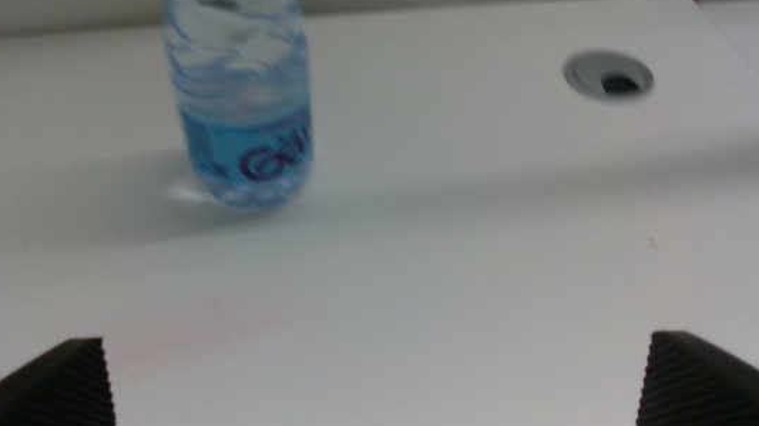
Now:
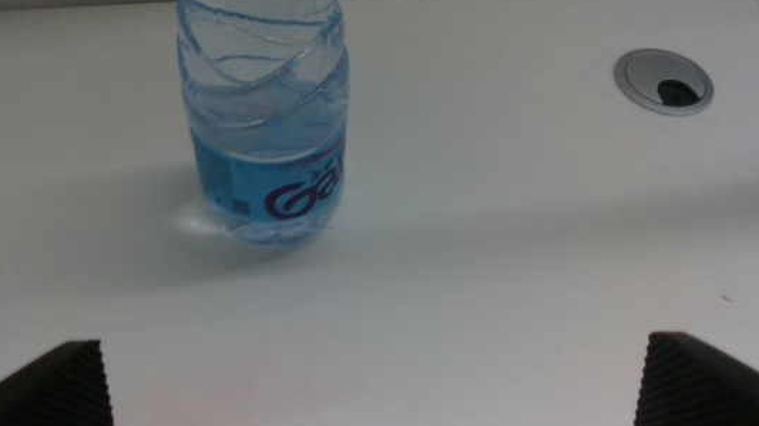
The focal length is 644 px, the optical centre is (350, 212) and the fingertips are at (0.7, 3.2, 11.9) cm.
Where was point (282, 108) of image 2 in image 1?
[251, 82]
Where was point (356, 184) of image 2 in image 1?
[326, 161]
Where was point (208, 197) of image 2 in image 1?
[195, 167]
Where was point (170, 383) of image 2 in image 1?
[155, 315]
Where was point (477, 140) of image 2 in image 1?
[436, 125]
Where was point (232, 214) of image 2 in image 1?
[215, 179]
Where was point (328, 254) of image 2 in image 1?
[302, 214]
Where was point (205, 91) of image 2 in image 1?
[189, 71]
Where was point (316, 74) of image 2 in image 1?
[278, 54]
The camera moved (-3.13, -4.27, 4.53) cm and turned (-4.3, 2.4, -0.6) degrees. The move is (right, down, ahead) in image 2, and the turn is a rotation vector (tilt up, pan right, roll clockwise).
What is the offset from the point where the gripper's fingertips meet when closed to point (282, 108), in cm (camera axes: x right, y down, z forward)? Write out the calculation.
Match in image 1: (251, 82)
Lens distortion: small
Corrected for the turn = (251, 82) rotated by (4.3, -2.4, 0.6) degrees = (223, 28)
Shift in y = 28 − 108 = -80 px
Pixels from centre = 28 − 212 = -184 px
Depth = (focal length × move down − pixels from centre × move ahead) ÷ shift = (644 × (-4.27) − (-184) × 4.53) ÷ (-80) = (-2749.88 − (-833.52)) ÷ (-80) = -1916.36 ÷ (-80) = 24.0 cm
Right of the camera = (x − centre x) × depth ÷ focal length = (282 − 350) × 24.0 ÷ 644 = -2.5 cm
Down from the camera = (y − centre y) × depth ÷ focal length = (108 − 212) × 24.0 ÷ 644 = -3.9 cm
From the fingertips = (right, down, depth) − fingertips = (-2.5, -3.9, 24.0) − (0.7, 3.2, 11.9) = (-3.2, -7.1, 12.1) cm
Would closing now pinch that exact spot? no
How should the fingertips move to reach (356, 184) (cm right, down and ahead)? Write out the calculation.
Match in image 1: (326, 161)
Lens distortion: small
Corrected for the turn = (326, 161) rotated by (4.3, -2.4, 0.6) degrees = (299, 111)
Shift in y = 111 − 184 = -73 px
Pixels from centre = 111 − 212 = -101 px
Depth = (focal length × move down − pixels from centre × move ahead) ÷ shift = (644 × (-4.27) − (-101) × 4.53) ÷ (-73) = (-2749.88 − (-457.53)) ÷ (-73) = -2292.35 ÷ (-73) = 31.4 cm
Right of the camera = (x − centre x) × depth ÷ focal length = (356 − 350) × 31.4 ÷ 644 = 0.3 cm
Down from the camera = (y − centre y) × depth ÷ focal length = (184 − 212) × 31.4 ÷ 644 = -1.4 cm
From the fingertips = (right, down, depth) − fingertips = (0.3, -1.4, 31.4) − (0.7, 3.2, 11.9) = (-0.4, -4.6, 19.5) cm
Would closing now pinch that exact spot? no
